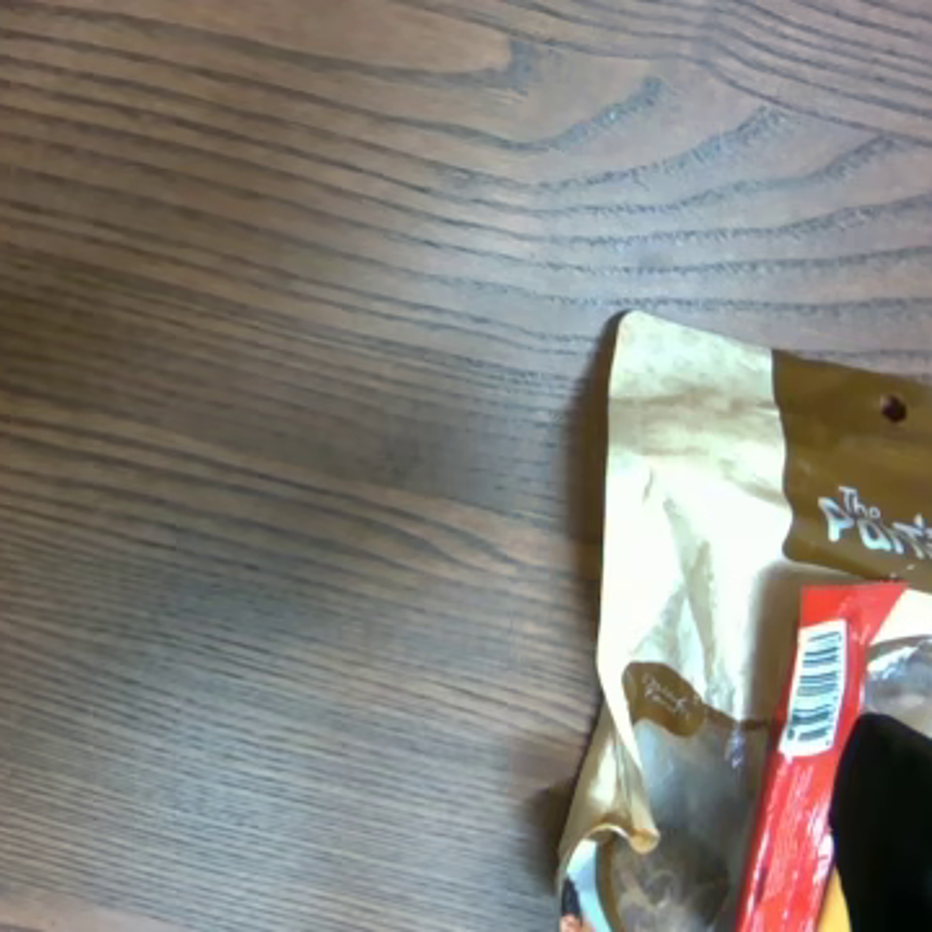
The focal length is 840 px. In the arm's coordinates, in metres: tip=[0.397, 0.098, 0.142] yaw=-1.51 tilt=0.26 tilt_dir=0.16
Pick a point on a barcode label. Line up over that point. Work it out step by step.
Barcode label: pixel (821, 645)
Where the gripper would land: (356, 484)
Error right in the image ≈ 0.113 m
Error up in the image ≈ -0.027 m
Image right, in the arm's axes = (cos(yaw), sin(yaw)) = (cos(-1.51), sin(-1.51)) = (0.061, -0.998)
Image up, in the arm's axes = (-sin(yaw), cos(yaw)) = (0.998, 0.061)
Move = error right × image right + error up × image up = 0.113 × (0.061, -0.998) + (-0.027) × (0.998, 0.061) = (-0.020, -0.114) m
Target = tip + move = (0.397, 0.098) + (-0.020, -0.114) = (0.377, -0.016) m
Distance to move = √((-0.020)² + (-0.114)²) = 0.116 m
Lined up already (within 0.02 m)? 0.116 ≥ 0.02, so no
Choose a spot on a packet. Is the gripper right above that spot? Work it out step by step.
Packet: pixel (803, 475)
Where the gripper would land: (356, 484)
Error right in the image ≈ 0.112 m
Error up in the image ≈ 0.011 m
Image right, in the arm's axes = (cos(yaw), sin(yaw)) = (cos(-1.51), sin(-1.51)) = (0.061, -0.998)
Image up, in the arm's axes = (-sin(yaw), cos(yaw)) = (0.998, 0.061)
Move = error right × image right + error up × image up = 0.112 × (0.061, -0.998) + 0.011 × (0.998, 0.061) = (0.018, -0.111) m
Target = tip + move = (0.397, 0.098) + (0.018, -0.111) = (0.415, -0.013) m
Distance to move = √(0.018² + (-0.111)²) = 0.112 m
Lined up (within 0.02 m)? 0.112 ≥ 0.02, so no
